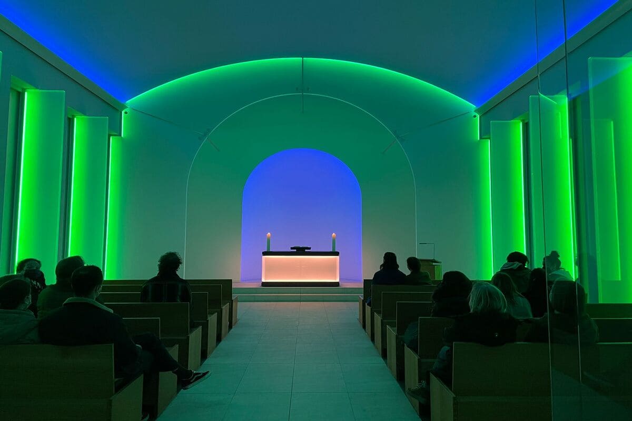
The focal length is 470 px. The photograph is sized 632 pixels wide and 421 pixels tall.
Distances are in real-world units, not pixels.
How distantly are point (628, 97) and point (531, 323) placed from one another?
1.95 m

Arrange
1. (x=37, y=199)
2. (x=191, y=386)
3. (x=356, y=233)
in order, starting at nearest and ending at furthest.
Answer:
(x=191, y=386), (x=37, y=199), (x=356, y=233)

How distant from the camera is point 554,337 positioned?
1.66 metres

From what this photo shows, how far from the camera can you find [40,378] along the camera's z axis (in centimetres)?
236

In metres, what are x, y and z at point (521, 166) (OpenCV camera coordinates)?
(3.74, -0.81, 8.49)

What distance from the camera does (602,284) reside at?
136 cm

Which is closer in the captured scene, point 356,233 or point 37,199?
point 37,199

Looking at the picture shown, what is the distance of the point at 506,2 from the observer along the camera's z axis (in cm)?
641

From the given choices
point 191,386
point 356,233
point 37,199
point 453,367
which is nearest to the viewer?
point 453,367

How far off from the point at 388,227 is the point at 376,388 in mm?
7030

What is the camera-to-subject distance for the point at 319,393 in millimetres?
3482

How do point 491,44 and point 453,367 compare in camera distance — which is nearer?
point 453,367

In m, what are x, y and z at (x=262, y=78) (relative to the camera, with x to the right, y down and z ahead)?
(-1.16, -2.86, 10.09)

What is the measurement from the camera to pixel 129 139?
377 inches

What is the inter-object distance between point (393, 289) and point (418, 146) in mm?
5500

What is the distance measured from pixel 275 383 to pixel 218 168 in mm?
7434

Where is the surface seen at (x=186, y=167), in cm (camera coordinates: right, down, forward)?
(-277, -93, 998)

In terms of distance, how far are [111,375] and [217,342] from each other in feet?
9.71

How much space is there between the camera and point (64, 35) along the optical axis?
22.5ft

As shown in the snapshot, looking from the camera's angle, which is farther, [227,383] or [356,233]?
[356,233]

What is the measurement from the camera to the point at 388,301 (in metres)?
4.75

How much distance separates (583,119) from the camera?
1447 millimetres

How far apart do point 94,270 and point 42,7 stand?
17.2ft
